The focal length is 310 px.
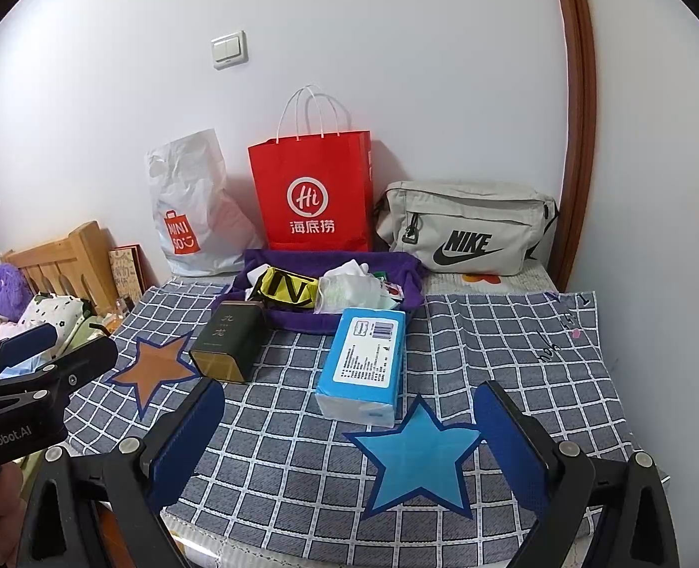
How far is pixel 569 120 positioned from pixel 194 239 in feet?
2.92

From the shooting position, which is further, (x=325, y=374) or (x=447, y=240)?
(x=447, y=240)

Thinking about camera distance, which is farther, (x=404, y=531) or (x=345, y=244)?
(x=345, y=244)

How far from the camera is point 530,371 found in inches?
14.59

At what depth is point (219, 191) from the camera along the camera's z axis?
0.57m

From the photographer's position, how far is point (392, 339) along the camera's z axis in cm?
38.5

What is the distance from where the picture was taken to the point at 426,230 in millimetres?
582

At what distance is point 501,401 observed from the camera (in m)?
0.09

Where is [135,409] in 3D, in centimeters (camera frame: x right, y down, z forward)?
(-32.8, 18.9, 35.7)

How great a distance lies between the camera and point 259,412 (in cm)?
36.6

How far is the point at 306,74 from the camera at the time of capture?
561 mm

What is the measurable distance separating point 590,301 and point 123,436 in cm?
84.7

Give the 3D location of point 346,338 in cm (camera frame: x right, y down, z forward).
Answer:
(-0.4, 7.0, 39.2)

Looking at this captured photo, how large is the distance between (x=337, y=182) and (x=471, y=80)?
38.0cm

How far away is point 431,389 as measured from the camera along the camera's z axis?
1.247 feet

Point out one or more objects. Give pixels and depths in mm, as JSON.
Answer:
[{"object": "tissue pack", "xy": [363, 362], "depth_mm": 356}, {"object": "tin", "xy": [231, 342], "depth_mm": 393}, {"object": "tray", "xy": [406, 267], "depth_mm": 564}]

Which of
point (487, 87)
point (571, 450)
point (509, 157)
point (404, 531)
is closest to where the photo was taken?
point (571, 450)

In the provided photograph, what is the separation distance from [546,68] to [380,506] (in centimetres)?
85.2
